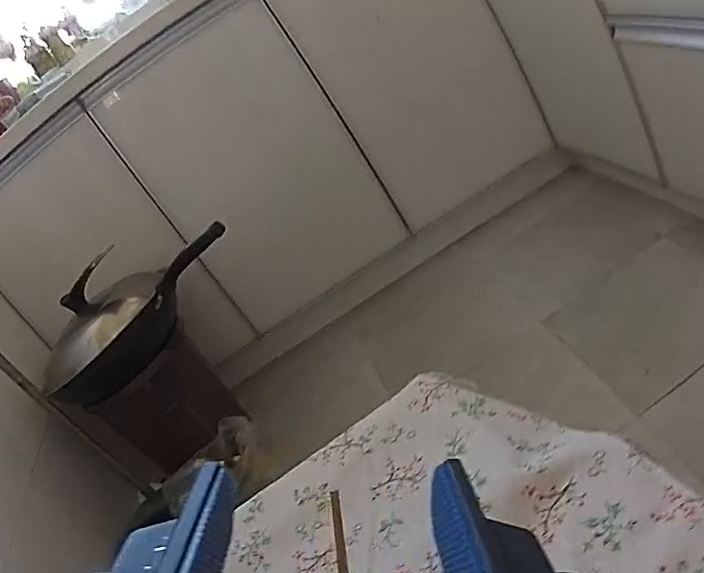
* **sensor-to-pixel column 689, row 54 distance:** 670 millimeters.
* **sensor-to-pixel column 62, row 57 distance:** 1470 millimeters.
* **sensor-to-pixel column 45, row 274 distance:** 1121 millimeters.
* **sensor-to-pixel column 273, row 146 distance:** 1149 millimeters.
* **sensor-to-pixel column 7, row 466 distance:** 837 millimeters.
